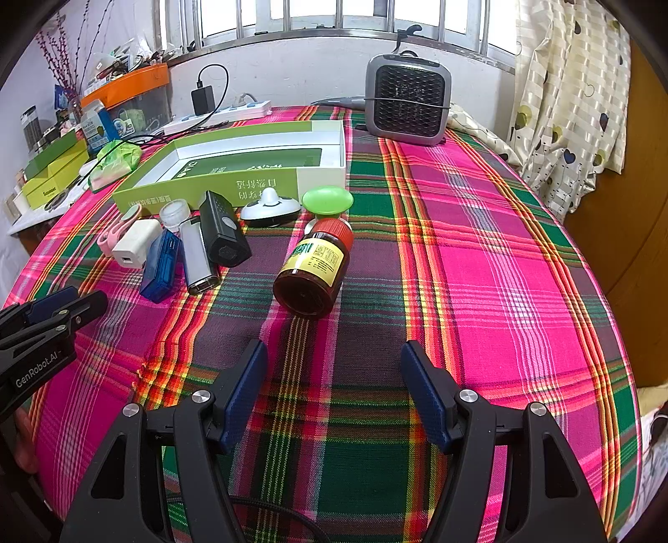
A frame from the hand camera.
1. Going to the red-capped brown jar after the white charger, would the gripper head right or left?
right
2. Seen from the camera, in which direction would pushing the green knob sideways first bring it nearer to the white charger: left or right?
left
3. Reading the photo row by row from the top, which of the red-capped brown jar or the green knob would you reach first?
the green knob
